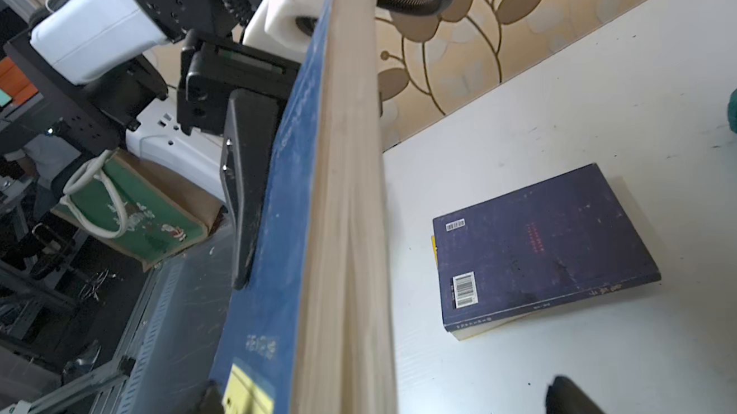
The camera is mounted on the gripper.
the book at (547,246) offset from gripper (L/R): right: 0.18 m
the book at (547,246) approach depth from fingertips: 0.28 m
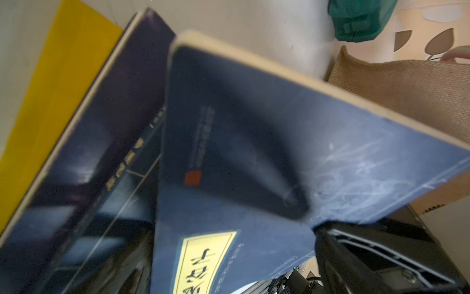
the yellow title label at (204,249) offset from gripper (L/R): left: 0.02 m
